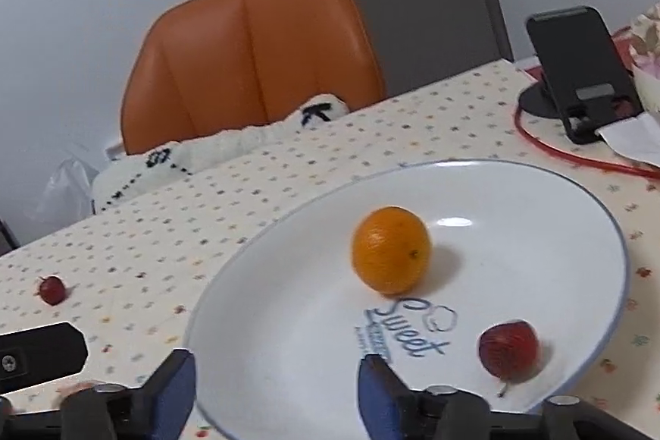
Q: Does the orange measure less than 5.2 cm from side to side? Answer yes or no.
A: Yes.
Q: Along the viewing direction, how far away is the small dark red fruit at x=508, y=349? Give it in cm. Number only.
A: 20.0
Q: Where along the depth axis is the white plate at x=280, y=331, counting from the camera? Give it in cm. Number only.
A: 29.2
